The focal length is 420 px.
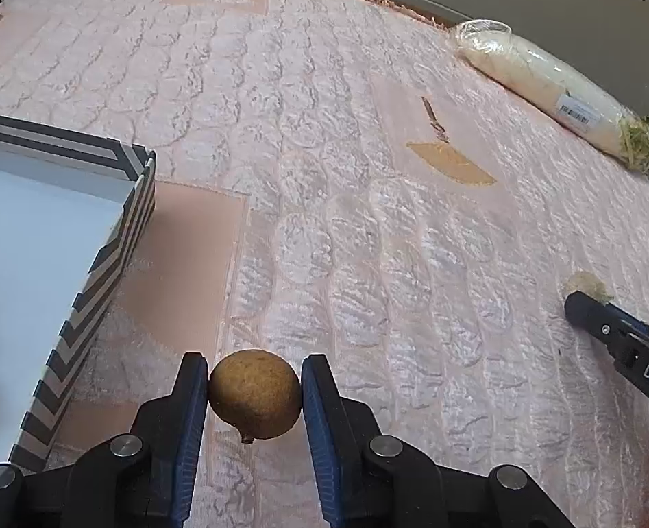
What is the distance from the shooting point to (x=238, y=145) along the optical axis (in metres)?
0.23

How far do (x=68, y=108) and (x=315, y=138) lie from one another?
154 mm

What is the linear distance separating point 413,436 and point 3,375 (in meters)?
0.16

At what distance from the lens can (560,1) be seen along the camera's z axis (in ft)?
1.91

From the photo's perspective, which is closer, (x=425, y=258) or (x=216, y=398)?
(x=216, y=398)

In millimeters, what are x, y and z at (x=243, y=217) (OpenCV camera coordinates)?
(-38, -23, 199)

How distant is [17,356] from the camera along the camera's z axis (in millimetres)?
123

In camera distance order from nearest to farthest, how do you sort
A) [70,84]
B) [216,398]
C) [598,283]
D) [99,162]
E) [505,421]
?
1. [216,398]
2. [99,162]
3. [505,421]
4. [70,84]
5. [598,283]

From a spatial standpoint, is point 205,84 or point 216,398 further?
point 205,84

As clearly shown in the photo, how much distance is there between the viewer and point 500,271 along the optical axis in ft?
0.80

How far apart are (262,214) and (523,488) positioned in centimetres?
16.8

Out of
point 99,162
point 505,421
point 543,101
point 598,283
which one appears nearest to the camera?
point 99,162

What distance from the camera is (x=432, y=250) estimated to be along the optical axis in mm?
232

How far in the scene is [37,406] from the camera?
92 millimetres

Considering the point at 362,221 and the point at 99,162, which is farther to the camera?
the point at 362,221

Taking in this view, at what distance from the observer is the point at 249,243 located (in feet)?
0.63

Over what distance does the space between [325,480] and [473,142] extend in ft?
1.02

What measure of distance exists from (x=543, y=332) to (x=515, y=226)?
0.08 metres

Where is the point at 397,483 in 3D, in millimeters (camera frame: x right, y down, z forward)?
(15, 40, 70)

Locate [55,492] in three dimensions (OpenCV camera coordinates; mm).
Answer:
(-49, 45, 60)

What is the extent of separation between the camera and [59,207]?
0.16 meters

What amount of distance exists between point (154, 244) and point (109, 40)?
203 millimetres

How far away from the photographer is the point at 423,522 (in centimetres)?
6.0
